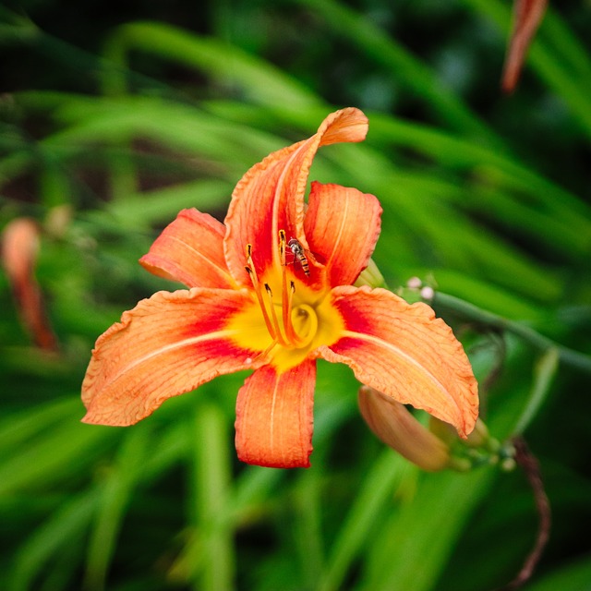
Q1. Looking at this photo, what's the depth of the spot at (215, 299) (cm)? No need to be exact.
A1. 24 centimetres

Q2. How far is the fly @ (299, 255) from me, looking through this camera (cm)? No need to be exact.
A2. 23 centimetres

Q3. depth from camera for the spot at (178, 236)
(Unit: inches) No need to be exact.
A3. 10 inches

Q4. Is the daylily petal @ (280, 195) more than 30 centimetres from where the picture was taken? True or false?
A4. False

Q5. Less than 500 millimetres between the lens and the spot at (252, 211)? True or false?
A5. True

